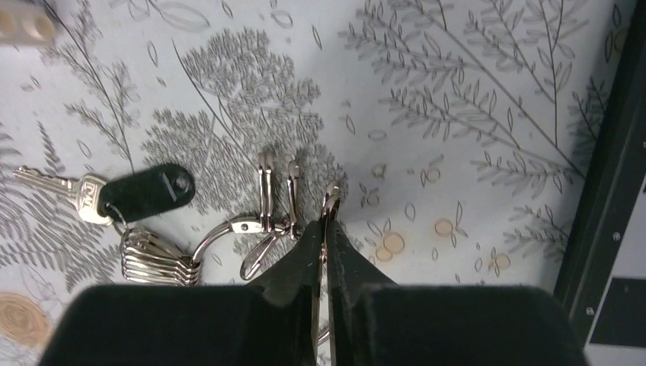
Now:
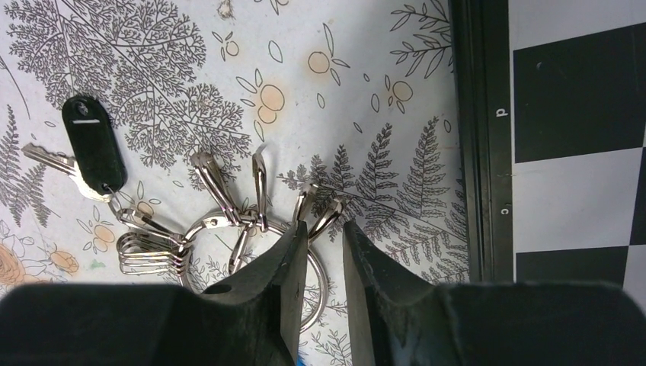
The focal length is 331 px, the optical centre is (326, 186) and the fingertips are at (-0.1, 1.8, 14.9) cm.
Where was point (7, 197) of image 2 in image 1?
[66, 265]
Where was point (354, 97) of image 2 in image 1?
[463, 257]
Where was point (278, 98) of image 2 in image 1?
[398, 244]
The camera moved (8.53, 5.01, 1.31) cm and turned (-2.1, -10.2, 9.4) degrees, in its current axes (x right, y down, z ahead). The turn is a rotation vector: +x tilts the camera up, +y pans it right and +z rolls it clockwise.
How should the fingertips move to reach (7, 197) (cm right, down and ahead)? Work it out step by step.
Match in image 1: (66, 265)
Lens distortion: small
With the camera's turn undone = (66, 265) rotated by (2.1, 10.2, -9.4) degrees = (165, 277)
Parallax in x = 165 - 7 = 158 px
Pixels from centre = 165 - 326 = -161 px
Depth = (focal length × move right - pixels from centre × move ahead) / parallax = (331 × 8.53 - (-161) × 1.31) / 158 = (2823.43 - (-210.91)) / 158 = 3034.34 / 158 = 19.2 cm
Right of the camera ≈ -18.7 cm
Down from the camera ≈ 0.7 cm
From the fingertips = (right, down, depth) - fingertips = (-18.7, 0.7, 19.2) - (-0.1, 1.8, 14.9) = (-18.6, -1.1, 4.3) cm
Would closing now pinch that exact spot? no
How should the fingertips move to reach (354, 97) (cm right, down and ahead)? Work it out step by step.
Match in image 1: (463, 257)
Lens distortion: small
With the camera's turn undone = (463, 257) rotated by (2.1, 10.2, -9.4) degrees = (547, 220)
Parallax in x = 547 - 354 = 193 px
Pixels from centre = 547 - 326 = 221 px
Depth = (focal length × move right - pixels from centre × move ahead) / parallax = (331 × 8.53 - 221 × 1.31) / 193 = (2823.43 - 289.51) / 193 = 2533.92 / 193 = 13.1 cm
Right of the camera = (x - centre x) × depth / focal length = (354 - 326) × 13.1 / 331 = 1.1 cm
Down from the camera = (y - centre y) × depth / focal length = (97 - 186) × 13.1 / 331 = -3.5 cm
From the fingertips = (right, down, depth) - fingertips = (1.1, -3.5, 13.1) - (-0.1, 1.8, 14.9) = (1.2, -5.3, -1.8) cm
Would closing now pinch that exact spot? no
